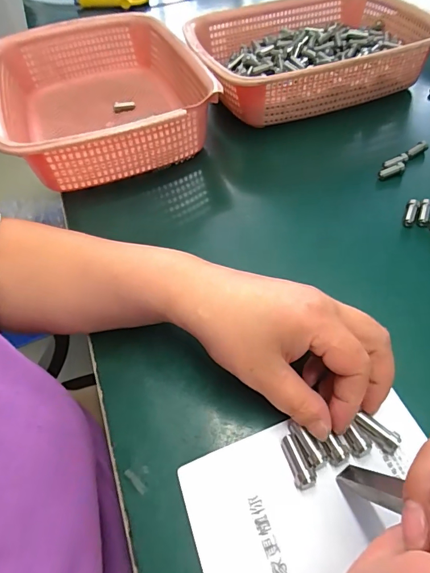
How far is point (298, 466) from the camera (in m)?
0.216
